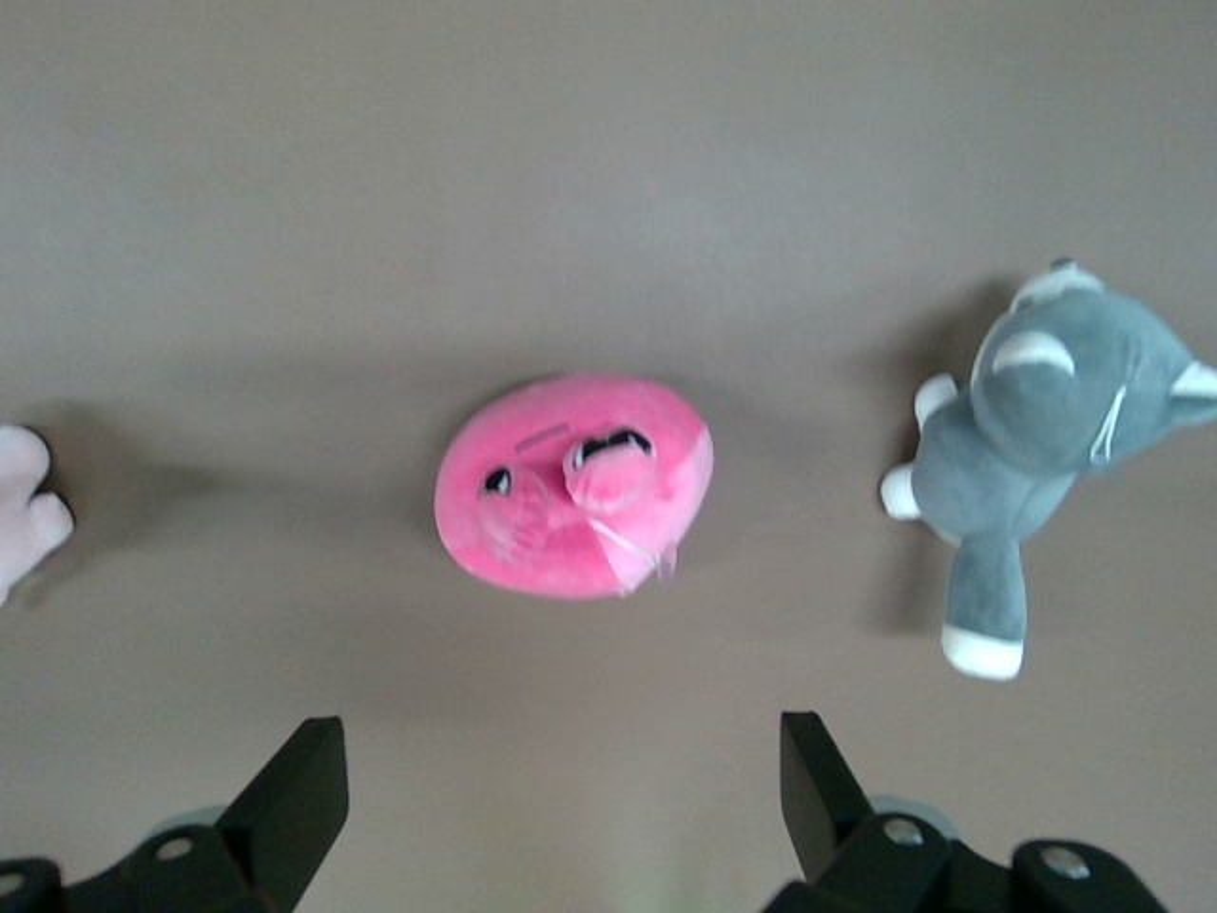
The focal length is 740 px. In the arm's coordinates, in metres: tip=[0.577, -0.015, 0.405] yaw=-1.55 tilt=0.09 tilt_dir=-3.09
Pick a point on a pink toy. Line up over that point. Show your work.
Pink toy: at (573, 484)
Spot straight below the gripper: (586, 485)
Offset right in the image ≈ -0.007 m
Offset up in the image ≈ 0.000 m
Image right, in the arm's axes = (cos(yaw), sin(yaw)) = (cos(-1.55), sin(-1.55)) = (0.021, -1.000)
Image up, in the arm's axes = (-sin(yaw), cos(yaw)) = (1.000, 0.021)
Move = offset right * image right + offset up * image up = -0.007 * (0.021, -1.000) + 0.000 * (1.000, 0.021) = (0.000, 0.007) m
Target = tip + move = (0.577, -0.015) + (0.000, 0.007) = (0.577, -0.008) m
Distance to move = sqrt(0.000^2 + 0.007^2) = 0.007 m
Lined up before the move (within 0.02 m)? 0.007 < 0.02, so yes
